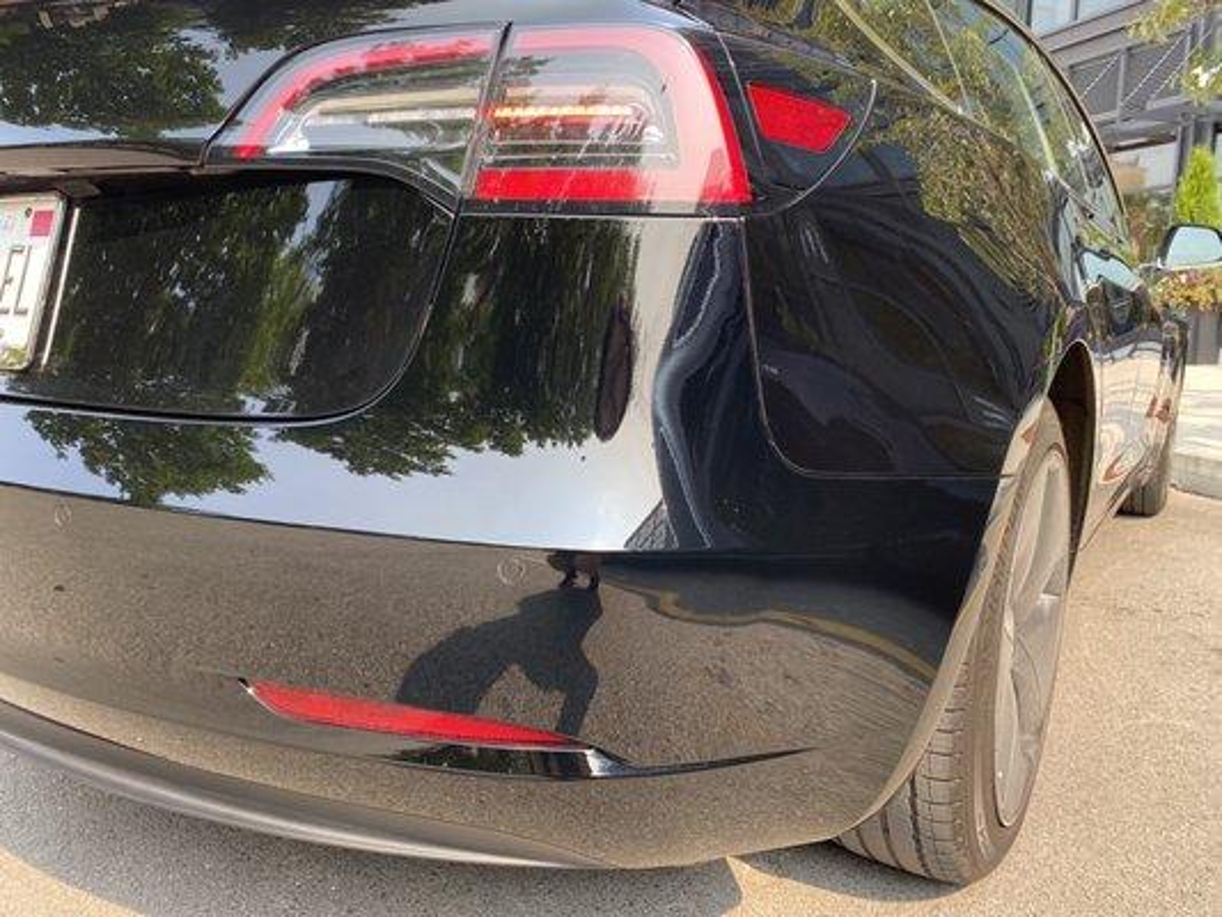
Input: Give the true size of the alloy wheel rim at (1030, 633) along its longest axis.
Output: 0.48 m
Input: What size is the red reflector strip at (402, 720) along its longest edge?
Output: 0.32 m
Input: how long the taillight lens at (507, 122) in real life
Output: 0.46 m
